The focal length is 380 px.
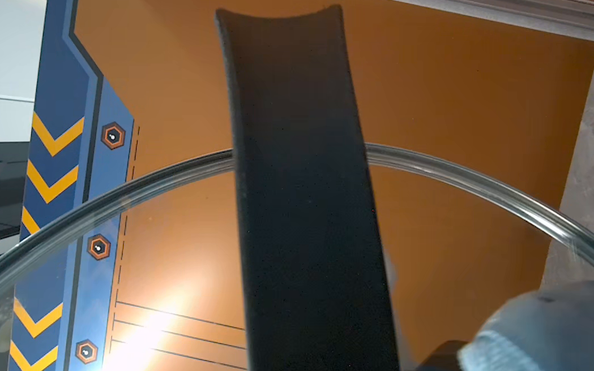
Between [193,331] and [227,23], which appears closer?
[227,23]

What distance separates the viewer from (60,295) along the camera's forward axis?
783 millimetres

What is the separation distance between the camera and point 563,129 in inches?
24.23

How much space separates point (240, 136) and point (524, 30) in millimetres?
700

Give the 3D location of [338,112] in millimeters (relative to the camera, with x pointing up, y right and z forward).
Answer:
(17, 11, 93)

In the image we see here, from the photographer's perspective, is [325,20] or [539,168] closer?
[325,20]

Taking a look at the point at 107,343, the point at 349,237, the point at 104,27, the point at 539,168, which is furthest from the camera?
the point at 107,343

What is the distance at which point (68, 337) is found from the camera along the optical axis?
0.793m

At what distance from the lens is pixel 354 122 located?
92mm

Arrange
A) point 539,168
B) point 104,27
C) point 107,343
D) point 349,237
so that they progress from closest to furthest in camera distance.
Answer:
point 349,237, point 539,168, point 104,27, point 107,343

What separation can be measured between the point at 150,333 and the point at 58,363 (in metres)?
0.196

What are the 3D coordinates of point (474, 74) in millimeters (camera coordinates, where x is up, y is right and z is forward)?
(180, 310, 631)

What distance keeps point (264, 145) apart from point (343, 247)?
0.029 metres

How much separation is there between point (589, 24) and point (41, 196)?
3.303 ft

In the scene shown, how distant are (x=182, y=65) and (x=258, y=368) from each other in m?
0.697

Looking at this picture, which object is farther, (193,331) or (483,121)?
(193,331)

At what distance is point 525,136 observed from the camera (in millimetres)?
627

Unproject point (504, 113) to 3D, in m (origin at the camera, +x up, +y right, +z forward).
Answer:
(0.117, 0.364, 0.630)

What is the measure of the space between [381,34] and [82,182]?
1.966 ft

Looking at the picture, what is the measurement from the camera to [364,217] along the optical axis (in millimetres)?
86

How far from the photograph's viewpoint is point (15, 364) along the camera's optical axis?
81.2 centimetres

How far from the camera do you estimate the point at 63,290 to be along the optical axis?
0.781m

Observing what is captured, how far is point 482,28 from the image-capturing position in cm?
62.2
